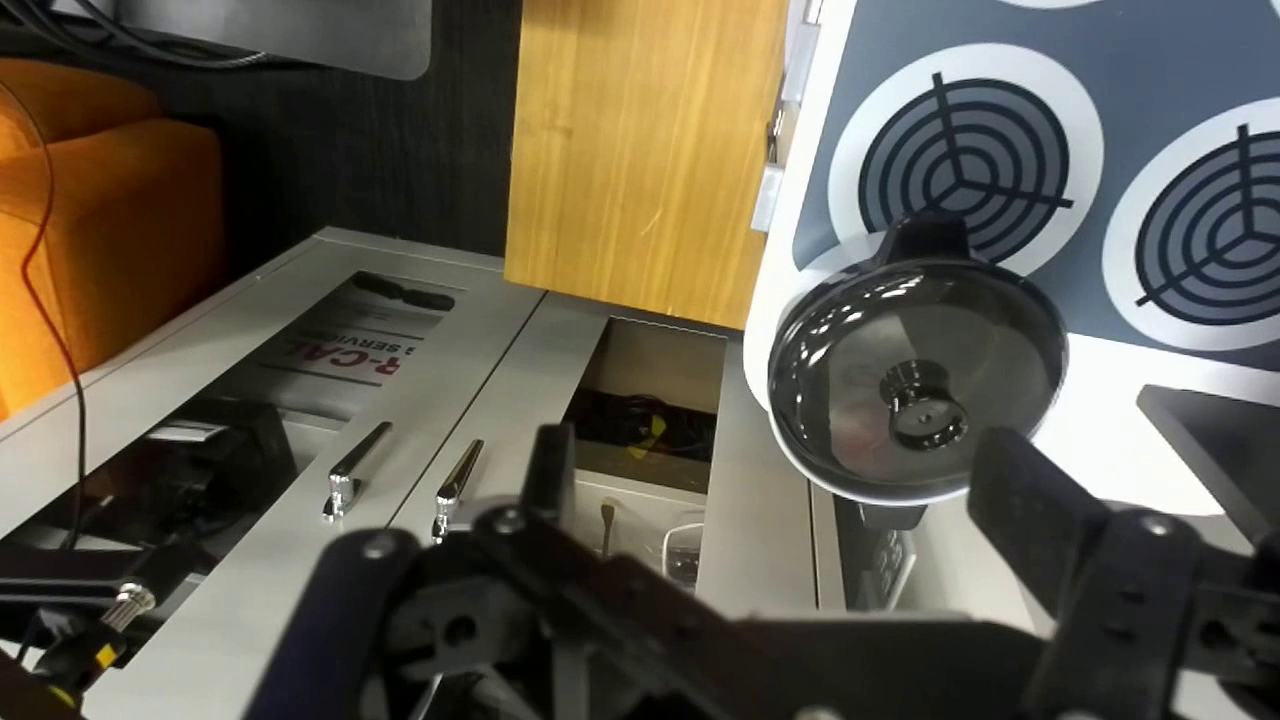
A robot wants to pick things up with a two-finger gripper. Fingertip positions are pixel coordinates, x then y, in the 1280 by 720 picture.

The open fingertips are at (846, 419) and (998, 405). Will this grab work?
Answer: Yes

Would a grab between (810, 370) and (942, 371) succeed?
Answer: No

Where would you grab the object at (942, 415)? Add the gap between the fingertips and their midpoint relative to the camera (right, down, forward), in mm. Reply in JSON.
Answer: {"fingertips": [[858, 423], [985, 411]], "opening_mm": 50, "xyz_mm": [115, 22, 302]}

